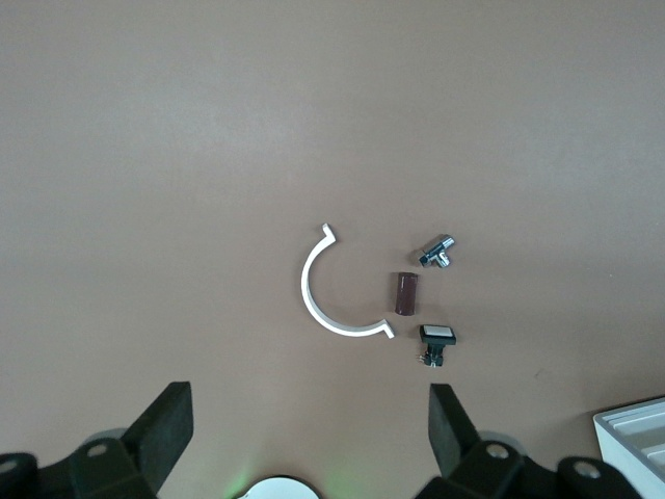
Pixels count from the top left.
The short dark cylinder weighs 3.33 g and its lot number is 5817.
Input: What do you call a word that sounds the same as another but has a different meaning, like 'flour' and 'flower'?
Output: A homophone
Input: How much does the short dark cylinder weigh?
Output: The short dark cylinder weighs 3.33 g.
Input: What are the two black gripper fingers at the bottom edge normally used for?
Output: Grasping and holding objects
Input: Give me the depth of the black white-capped button near <439, 338>. Give it in cm. No need to be exact. Reply in plain English.
Output: In this image, the depth of the black white-capped button near <439, 338> is roughly 60 cm.
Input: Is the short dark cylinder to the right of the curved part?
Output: Yes, it is
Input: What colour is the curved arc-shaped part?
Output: The curved part is white.
